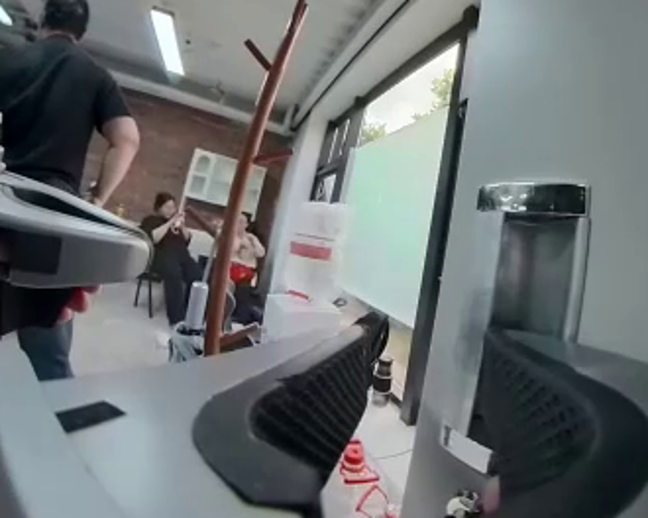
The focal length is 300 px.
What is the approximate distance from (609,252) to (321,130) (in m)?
4.07

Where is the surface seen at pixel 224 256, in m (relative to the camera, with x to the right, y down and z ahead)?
(-0.212, -0.002, 0.671)

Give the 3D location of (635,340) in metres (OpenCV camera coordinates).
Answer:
(0.094, 0.034, 0.064)

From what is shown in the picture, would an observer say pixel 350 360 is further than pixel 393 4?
No

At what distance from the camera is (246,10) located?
223.2cm

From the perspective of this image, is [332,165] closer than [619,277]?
No

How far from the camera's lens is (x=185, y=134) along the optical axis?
423.8cm

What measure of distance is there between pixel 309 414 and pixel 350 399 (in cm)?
2.1

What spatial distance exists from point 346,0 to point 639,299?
2.70 meters

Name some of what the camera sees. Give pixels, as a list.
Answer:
- chrome handle [537,199]

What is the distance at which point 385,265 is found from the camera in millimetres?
2038

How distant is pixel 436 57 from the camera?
166.4 centimetres

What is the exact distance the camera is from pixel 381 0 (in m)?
1.60

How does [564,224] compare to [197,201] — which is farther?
[197,201]

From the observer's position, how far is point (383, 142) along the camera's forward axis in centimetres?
227.3

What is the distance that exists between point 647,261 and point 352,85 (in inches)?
126.61

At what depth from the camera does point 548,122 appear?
0.09 meters

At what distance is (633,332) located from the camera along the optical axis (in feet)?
0.21
